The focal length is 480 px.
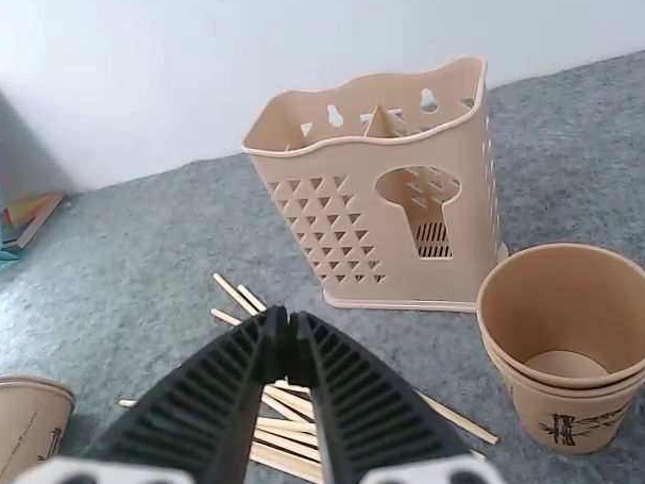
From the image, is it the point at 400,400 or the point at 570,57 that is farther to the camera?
the point at 570,57

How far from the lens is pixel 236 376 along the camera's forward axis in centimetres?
10.2

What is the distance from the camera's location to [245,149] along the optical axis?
29.7cm

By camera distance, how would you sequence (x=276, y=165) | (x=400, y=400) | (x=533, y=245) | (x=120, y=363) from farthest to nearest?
(x=120, y=363) → (x=533, y=245) → (x=276, y=165) → (x=400, y=400)

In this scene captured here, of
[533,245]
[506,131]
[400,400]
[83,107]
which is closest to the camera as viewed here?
[400,400]

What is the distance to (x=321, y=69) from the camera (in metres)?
0.558

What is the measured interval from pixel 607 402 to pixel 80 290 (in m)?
0.517

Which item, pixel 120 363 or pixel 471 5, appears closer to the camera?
pixel 120 363

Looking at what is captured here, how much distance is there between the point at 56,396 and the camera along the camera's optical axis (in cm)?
37.3

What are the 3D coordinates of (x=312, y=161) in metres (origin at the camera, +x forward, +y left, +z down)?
(0.282, 0.006, -0.048)

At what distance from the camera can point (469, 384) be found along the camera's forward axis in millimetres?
307

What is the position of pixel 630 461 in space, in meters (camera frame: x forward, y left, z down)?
(0.247, -0.161, 0.114)

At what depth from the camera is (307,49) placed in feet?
1.784

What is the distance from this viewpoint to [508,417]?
28.5 centimetres

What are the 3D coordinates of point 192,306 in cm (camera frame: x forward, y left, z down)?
(45.4, 12.2, 6.1)

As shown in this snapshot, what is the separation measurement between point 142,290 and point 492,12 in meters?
0.462

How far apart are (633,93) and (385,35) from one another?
0.830 ft

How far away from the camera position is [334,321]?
38.1 centimetres

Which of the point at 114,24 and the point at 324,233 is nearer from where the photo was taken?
the point at 324,233

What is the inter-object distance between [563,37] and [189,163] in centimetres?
48.1

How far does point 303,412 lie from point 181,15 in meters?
0.445

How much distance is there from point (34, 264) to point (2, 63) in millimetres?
253

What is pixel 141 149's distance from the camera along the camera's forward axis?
66.4cm
